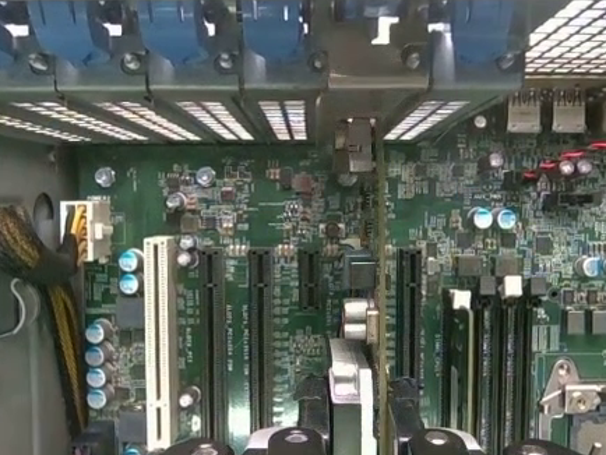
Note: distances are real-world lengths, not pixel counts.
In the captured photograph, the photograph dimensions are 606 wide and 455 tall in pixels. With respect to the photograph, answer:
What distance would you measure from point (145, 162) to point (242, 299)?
7.0 centimetres

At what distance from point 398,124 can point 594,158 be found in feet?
0.35

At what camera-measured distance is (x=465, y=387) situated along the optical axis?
0.23m

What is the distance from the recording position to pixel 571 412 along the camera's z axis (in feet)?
0.74

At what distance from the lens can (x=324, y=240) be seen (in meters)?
0.23

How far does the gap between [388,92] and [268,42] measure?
0.03 m

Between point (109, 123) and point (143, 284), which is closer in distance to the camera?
point (109, 123)

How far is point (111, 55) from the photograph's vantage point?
11.9cm

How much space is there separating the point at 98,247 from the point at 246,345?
0.235ft

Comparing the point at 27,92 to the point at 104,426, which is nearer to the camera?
the point at 27,92

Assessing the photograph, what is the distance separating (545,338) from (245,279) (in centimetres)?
13.0

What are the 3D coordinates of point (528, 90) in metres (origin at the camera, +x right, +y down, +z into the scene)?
(0.087, -0.053, 0.208)

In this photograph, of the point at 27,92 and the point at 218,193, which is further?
the point at 218,193

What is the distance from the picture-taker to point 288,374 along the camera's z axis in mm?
233

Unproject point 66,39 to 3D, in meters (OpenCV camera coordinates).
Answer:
(-0.047, -0.037, 0.110)

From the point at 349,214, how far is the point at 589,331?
11.2 cm

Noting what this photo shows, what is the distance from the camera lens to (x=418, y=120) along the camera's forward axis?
168mm

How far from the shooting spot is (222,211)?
0.23 meters

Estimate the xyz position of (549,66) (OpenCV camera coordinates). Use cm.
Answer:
(8.2, -5.4, 18.0)

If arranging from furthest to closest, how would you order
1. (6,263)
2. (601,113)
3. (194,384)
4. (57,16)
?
(194,384)
(601,113)
(6,263)
(57,16)

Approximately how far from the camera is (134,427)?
0.758 ft

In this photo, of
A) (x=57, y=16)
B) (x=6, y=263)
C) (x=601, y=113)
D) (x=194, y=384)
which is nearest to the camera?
(x=57, y=16)

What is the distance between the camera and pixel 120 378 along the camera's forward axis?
0.23m
